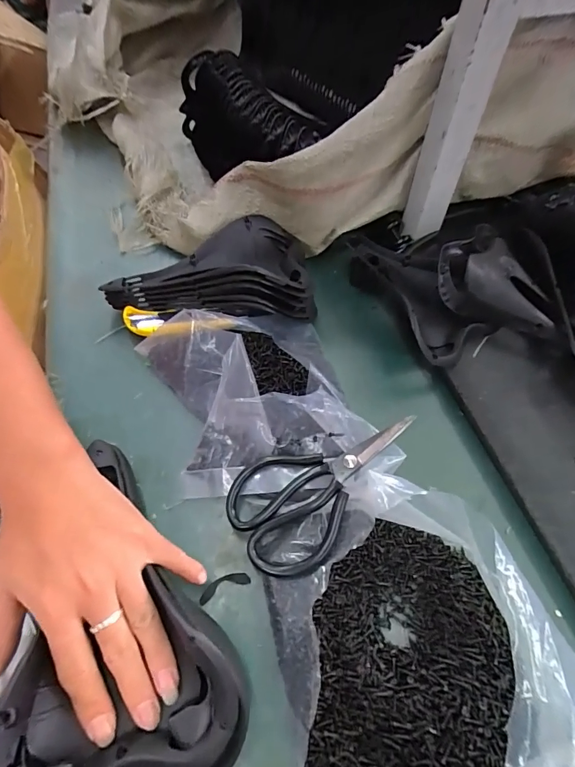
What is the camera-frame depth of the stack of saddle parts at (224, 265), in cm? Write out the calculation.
Edge pixels: (99, 287), (313, 296)
True size across the line of sight ≈ 27.3 cm
Size in pixels = √((313 − 99)² + (296 − 287)²) = 214 px
Focal length ≈ 410 px
Distance = focal length × true size ÷ size in pixels = 410 × 27.3 ÷ 214 = 52.3 cm
